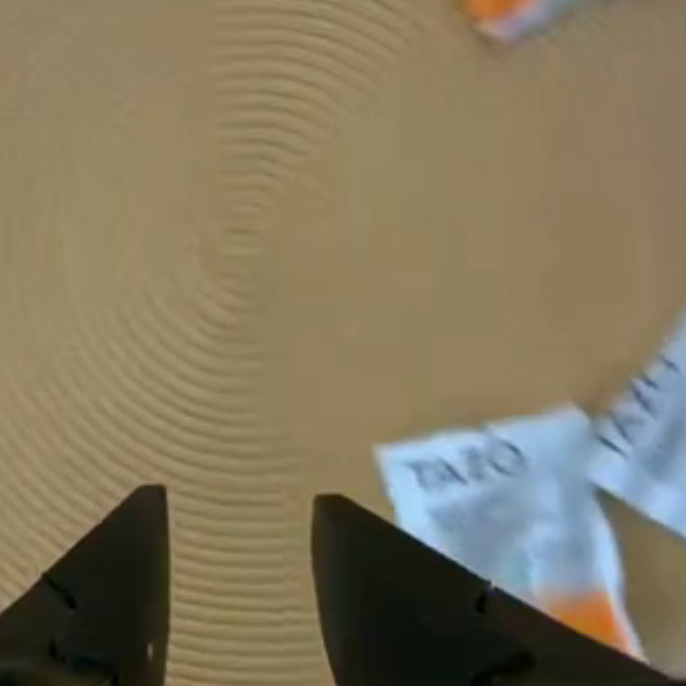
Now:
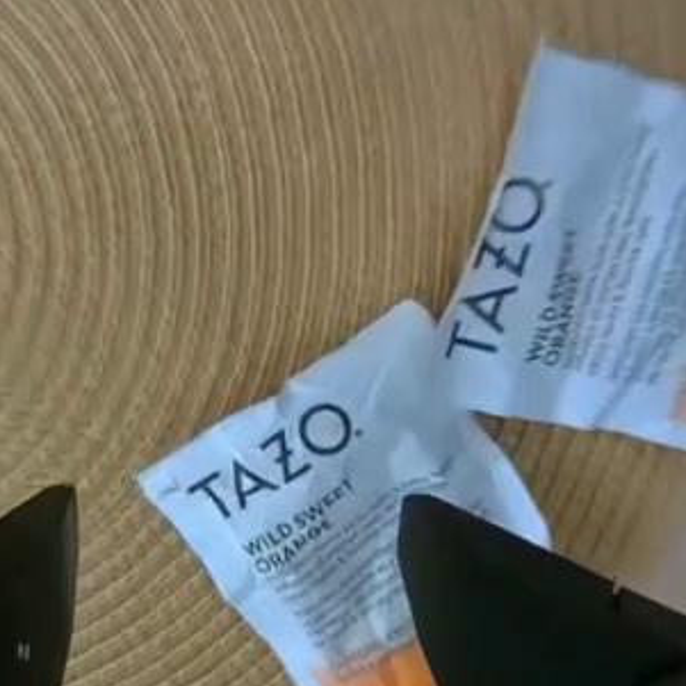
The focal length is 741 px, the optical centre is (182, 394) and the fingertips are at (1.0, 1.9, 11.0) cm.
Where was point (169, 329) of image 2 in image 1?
[427, 370]
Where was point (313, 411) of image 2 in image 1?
[502, 447]
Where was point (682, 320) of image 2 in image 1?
out of view
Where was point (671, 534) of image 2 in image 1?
out of view
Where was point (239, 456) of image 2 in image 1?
[447, 457]
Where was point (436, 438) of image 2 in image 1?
[569, 492]
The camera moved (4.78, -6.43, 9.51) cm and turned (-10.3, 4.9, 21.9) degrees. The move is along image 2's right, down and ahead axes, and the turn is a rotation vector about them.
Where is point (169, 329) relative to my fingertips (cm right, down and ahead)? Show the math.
Match in image 1: (427, 370)
Lens distortion: small
With the camera's turn undone = (427, 370) rotated by (10.3, -4.9, -21.9) degrees = (315, 160)
Parallax in y = 160 - 329 = -169 px
Pixels from centre = 160 - 394 = -234 px
Depth = (focal length * move down - pixels from centre * move ahead) / parallax = (741 * (-6.43) - (-234) * 9.51) / (-169) = (-4764.63 - (-2225.34)) / (-169) = -2539.29 / (-169) = 15.0 cm
Right of the camera = (x - centre x) * depth / focal length = (169 - 182) * 15.0 / 741 = -0.3 cm
Down from the camera = (y - centre y) * depth / focal length = (329 - 394) * 15.0 / 741 = -1.3 cm
From the fingertips = (right, down, depth) - fingertips = (-0.3, -1.3, 15.0) - (1.0, 1.9, 11.0) = (-1.3, -3.2, 4.0) cm
Between the fingers? no
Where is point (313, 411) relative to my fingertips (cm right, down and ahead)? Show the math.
Match in image 1: (502, 447)
Lens distortion: small
With the camera's turn undone = (502, 447) rotated by (10.3, -4.9, -21.9) degrees = (407, 207)
Parallax in y = 207 - 411 = -204 px
Pixels from centre = 207 - 394 = -187 px
Depth = (focal length * move down - pixels from centre * move ahead) / parallax = (741 * (-6.43) - (-187) * 9.51) / (-204) = (-4764.63 - (-1778.37)) / (-204) = -2986.26 / (-204) = 14.6 cm
Right of the camera = (x - centre x) * depth / focal length = (313 - 182) * 14.6 / 741 = 2.6 cm
Down from the camera = (y - centre y) * depth / focal length = (411 - 394) * 14.6 / 741 = 0.3 cm
From the fingertips = (right, down, depth) - fingertips = (2.6, 0.3, 14.6) - (1.0, 1.9, 11.0) = (1.6, -1.6, 3.6) cm
Between the fingers? no
